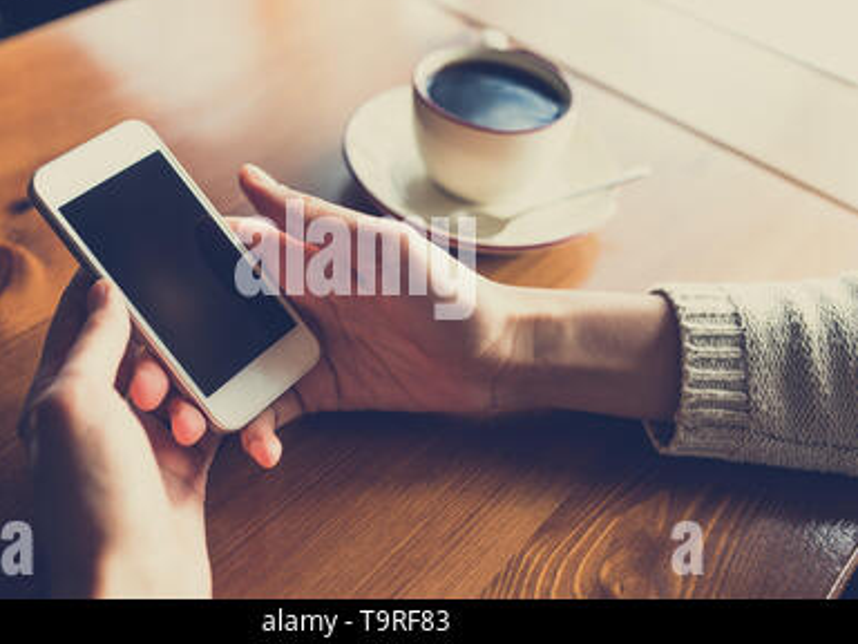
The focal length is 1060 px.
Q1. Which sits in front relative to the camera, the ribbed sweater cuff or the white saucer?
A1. the ribbed sweater cuff

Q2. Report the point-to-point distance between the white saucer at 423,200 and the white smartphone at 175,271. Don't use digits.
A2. fourteen centimetres

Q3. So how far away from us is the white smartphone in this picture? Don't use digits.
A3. forty-six centimetres

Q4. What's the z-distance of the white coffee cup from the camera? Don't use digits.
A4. forty-nine centimetres

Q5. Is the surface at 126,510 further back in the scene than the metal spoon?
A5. nope

